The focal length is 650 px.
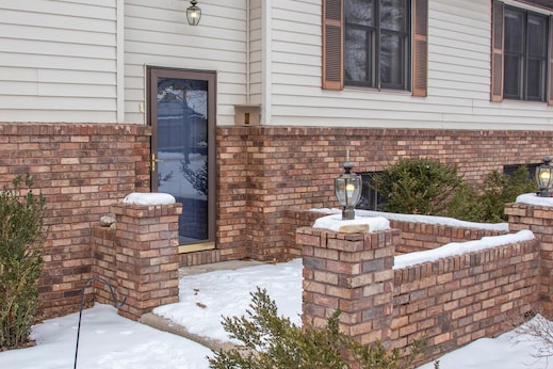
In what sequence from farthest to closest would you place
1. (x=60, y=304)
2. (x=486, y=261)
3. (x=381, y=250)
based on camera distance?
1. (x=60, y=304)
2. (x=486, y=261)
3. (x=381, y=250)

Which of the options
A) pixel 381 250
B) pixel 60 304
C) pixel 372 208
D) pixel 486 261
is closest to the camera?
pixel 381 250

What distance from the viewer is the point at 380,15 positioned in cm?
983

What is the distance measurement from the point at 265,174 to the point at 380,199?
2553 mm

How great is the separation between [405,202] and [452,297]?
4.04 metres

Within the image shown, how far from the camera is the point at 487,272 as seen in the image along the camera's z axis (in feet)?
17.5

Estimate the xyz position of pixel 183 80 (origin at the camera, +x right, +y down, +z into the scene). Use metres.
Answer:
(-1.11, -1.24, 7.77)

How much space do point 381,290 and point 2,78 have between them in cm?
400

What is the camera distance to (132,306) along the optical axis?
587 cm

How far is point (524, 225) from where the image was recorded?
6142 mm

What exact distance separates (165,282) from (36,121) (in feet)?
6.49

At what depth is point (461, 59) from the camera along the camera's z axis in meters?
11.3

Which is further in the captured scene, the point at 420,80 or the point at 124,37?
the point at 420,80

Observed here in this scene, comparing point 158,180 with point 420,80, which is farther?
point 420,80

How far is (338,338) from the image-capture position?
10.2 ft

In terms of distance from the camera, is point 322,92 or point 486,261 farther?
point 322,92

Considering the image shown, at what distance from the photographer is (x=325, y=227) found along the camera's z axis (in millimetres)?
4190

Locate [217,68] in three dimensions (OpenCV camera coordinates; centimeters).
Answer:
(-73, -143, 807)

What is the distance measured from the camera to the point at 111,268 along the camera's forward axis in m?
6.23

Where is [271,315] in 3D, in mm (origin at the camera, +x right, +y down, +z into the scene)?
(-27, 656, 3264)

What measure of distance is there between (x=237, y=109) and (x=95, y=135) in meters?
2.27

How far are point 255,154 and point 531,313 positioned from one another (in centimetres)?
378

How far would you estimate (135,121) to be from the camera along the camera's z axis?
7284 millimetres
